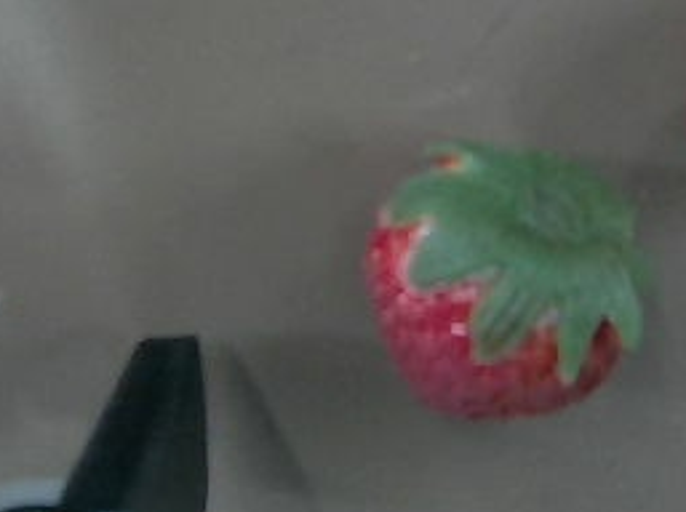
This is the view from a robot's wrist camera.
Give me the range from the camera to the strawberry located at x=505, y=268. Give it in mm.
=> 131 mm from the camera.
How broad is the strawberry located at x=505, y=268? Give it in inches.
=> It's about 1.2 in across.
